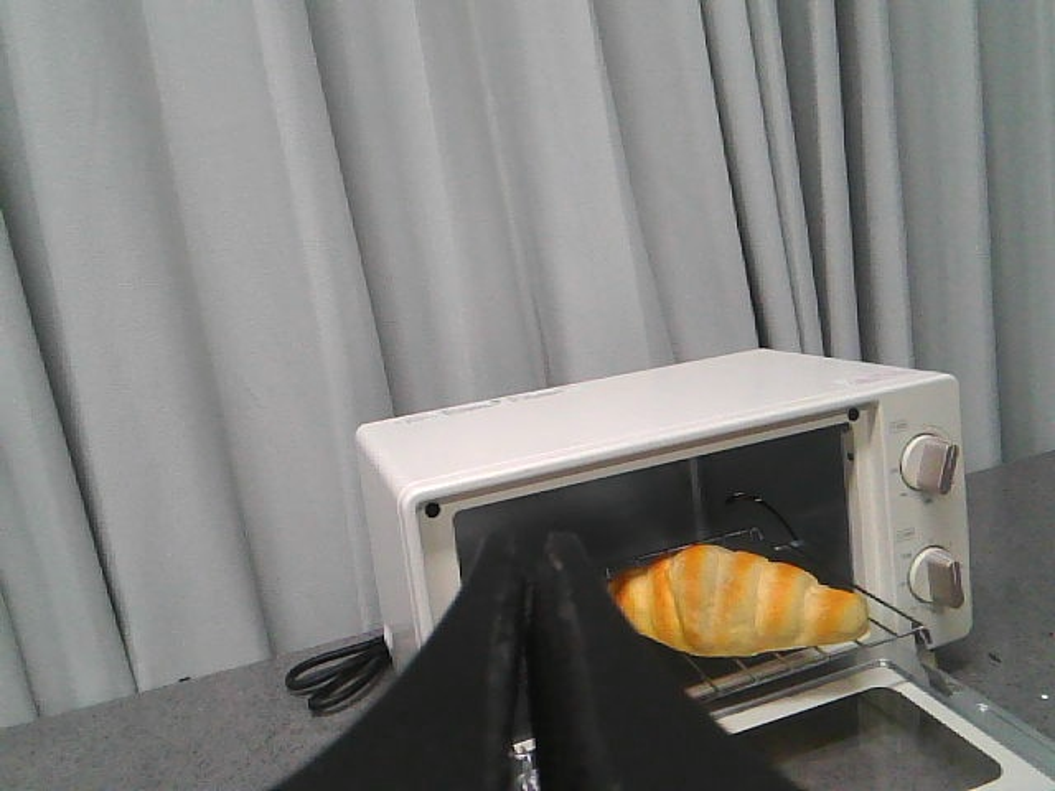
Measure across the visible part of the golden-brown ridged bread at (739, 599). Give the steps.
Physical span: about 5.6 cm
Opposite edges: (739, 552), (739, 655)
Span in the image = 655 - 552 = 103 px
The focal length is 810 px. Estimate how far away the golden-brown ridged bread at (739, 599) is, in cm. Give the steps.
Depth = focal length * physical span / span in the image = 810 * 5.6 / 103 = 44.0 cm
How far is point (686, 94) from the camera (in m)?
0.795
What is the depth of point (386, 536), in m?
0.494
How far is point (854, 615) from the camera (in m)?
0.454
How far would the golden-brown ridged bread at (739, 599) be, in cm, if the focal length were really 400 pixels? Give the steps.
Depth = focal length * physical span / span in the image = 400 * 5.6 / 103 = 21.7 cm
